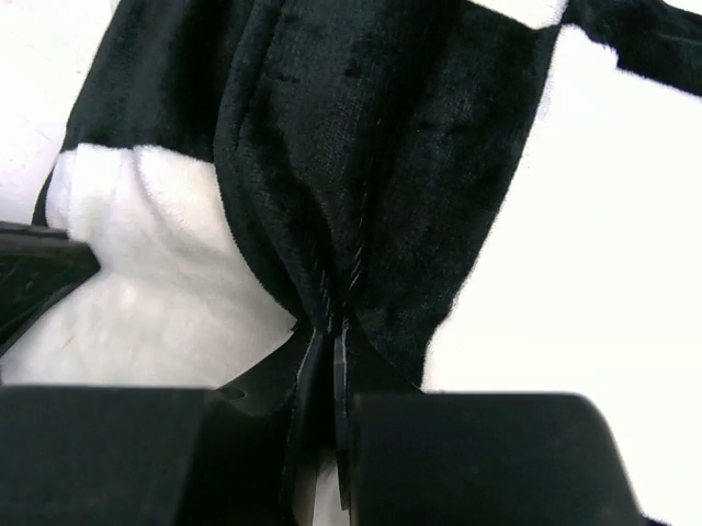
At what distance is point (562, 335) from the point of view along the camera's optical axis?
14.2 cm

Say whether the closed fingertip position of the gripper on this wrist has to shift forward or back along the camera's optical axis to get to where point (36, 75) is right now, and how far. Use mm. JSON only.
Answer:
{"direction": "forward", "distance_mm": 138}

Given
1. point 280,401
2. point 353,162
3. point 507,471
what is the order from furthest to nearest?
point 353,162 → point 280,401 → point 507,471

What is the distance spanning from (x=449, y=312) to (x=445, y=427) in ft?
0.354

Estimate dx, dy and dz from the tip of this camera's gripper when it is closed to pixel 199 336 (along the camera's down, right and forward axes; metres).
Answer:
(0.007, -0.048, 0.002)

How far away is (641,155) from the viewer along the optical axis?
147mm

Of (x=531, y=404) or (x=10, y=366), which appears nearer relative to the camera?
(x=531, y=404)

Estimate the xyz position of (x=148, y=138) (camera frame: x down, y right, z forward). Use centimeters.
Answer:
(-4.6, -7.2, 15.1)

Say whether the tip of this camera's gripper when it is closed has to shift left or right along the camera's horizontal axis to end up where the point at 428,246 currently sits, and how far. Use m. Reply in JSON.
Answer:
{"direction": "right", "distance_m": 0.031}

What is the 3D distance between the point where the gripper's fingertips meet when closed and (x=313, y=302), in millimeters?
26

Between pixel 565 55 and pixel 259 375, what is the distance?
0.478ft

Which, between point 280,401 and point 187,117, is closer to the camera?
point 280,401

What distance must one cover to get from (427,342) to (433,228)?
0.120 ft

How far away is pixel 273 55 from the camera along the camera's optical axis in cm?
14.3

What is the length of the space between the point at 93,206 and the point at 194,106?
5.4cm

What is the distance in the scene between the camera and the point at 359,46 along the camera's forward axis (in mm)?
136

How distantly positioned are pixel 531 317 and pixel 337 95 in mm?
95

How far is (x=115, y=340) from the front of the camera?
0.155 m

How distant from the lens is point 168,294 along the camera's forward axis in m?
0.157

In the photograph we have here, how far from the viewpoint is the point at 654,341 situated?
0.473 ft

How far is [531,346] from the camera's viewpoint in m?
0.141

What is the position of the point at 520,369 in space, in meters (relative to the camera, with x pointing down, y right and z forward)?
(0.033, 0.056, 0.141)

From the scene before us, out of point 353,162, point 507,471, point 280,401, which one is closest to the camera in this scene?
point 507,471

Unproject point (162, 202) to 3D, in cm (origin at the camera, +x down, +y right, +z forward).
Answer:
(-2.3, -6.5, 14.7)

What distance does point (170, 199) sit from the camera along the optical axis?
0.147 m
